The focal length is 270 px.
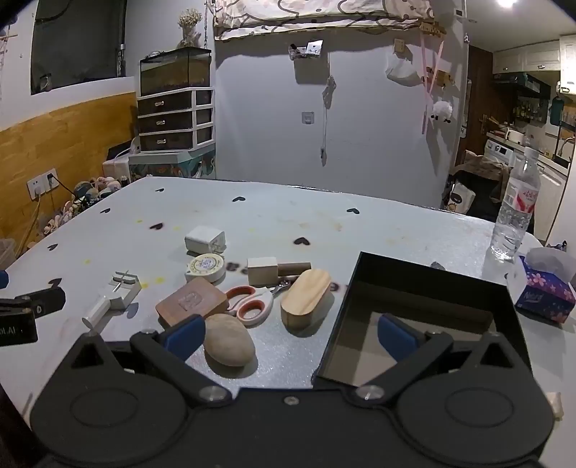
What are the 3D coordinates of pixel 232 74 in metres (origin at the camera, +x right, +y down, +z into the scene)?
(-0.284, -0.808, 1.021)

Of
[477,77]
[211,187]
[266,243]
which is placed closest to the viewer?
[266,243]

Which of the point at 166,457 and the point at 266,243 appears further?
the point at 266,243

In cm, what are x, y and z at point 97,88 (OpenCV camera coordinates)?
(-100.2, -82.3, 89.4)

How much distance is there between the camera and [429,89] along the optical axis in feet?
2.742

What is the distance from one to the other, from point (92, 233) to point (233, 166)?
908 millimetres

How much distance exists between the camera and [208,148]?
117.4 centimetres

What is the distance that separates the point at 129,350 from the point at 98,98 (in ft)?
4.969

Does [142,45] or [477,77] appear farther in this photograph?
[477,77]

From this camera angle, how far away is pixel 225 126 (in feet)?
3.845

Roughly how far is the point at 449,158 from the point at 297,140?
2.230ft

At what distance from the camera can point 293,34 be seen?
856 millimetres

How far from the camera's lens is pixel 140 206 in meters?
0.564

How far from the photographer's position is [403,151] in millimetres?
1021

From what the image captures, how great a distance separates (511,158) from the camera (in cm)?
174.1

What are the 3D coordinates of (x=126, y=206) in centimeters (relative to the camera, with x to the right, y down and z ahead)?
(-41.5, -10.8, 56.6)

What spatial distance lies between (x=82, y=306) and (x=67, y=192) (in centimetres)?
103.3

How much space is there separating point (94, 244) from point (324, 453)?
0.552 m

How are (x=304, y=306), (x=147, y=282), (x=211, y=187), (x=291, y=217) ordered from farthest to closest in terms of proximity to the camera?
(x=211, y=187) > (x=291, y=217) > (x=147, y=282) > (x=304, y=306)

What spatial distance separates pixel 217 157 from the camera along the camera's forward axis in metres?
1.266

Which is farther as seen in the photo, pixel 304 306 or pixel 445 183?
pixel 445 183

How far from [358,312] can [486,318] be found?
0.171m

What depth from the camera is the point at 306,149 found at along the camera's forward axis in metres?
1.139
